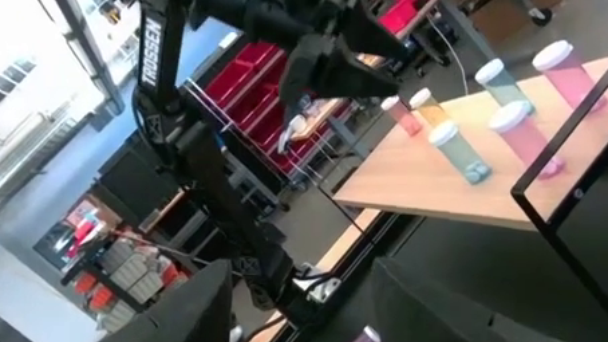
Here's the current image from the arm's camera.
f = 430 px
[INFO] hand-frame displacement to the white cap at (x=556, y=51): right: 22.6 cm, up: 4.7 cm and forward: 26.7 cm
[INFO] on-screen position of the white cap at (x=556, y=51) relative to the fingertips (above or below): above
